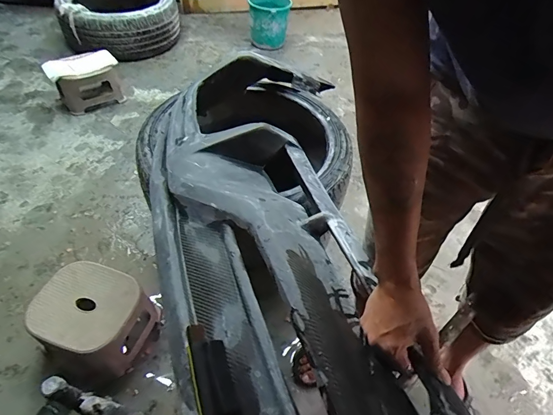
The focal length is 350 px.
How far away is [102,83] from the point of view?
1843mm

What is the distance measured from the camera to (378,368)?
0.435 metres

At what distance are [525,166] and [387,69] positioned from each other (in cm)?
22.0

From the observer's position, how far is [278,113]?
1128 millimetres

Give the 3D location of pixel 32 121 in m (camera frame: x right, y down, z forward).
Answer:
(-1.288, -0.456, 1.850)

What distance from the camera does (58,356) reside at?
3.273 feet

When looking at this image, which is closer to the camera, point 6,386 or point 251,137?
point 251,137

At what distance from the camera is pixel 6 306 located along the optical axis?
44.26 inches

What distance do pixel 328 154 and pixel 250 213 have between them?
483mm

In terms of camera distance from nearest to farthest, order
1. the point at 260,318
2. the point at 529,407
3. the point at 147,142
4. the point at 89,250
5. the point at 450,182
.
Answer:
the point at 260,318 < the point at 450,182 < the point at 147,142 < the point at 529,407 < the point at 89,250

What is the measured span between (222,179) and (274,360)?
0.336 meters

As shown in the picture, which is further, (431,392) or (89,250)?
(89,250)

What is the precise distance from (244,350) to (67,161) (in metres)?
1.533

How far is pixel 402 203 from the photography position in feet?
1.322

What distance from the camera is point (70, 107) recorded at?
6.120 feet

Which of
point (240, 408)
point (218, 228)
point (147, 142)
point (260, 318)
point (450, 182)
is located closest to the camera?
point (240, 408)

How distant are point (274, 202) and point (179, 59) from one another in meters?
1.880

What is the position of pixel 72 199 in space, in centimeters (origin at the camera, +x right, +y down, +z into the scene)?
(-84.0, -3.2, 143.9)

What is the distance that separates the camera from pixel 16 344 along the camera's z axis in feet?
3.487

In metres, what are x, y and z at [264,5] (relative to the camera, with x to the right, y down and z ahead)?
(-0.072, -1.205, 2.088)

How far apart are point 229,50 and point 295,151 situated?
1.806 metres

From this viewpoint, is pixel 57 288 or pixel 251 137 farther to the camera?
pixel 57 288

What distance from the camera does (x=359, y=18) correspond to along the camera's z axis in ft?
1.031
